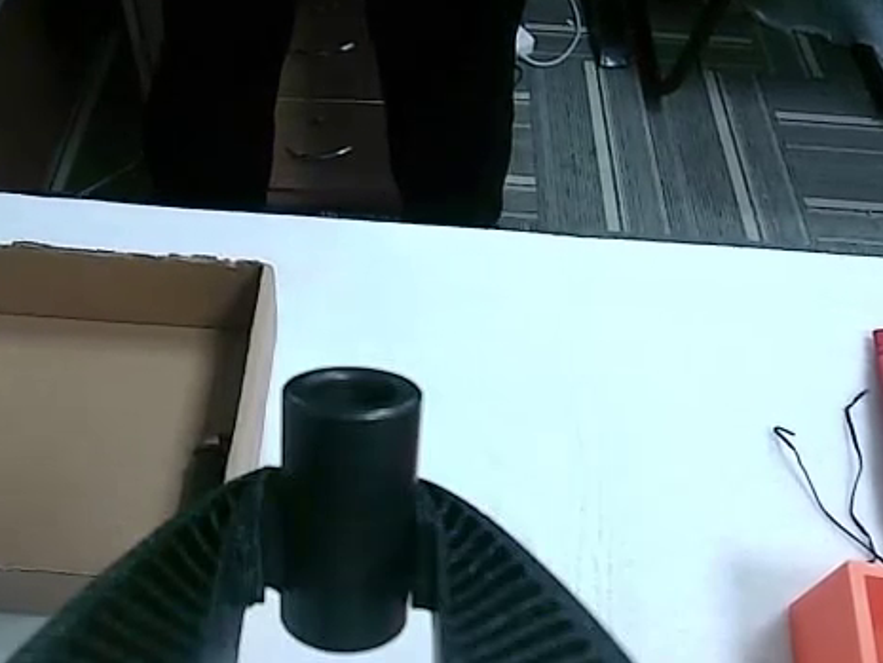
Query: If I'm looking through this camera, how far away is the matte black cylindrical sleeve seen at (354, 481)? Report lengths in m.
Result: Roughly 0.133 m
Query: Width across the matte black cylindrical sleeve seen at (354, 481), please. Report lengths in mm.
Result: Roughly 21 mm
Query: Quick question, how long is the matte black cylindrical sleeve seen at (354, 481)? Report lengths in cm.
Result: Roughly 4.7 cm
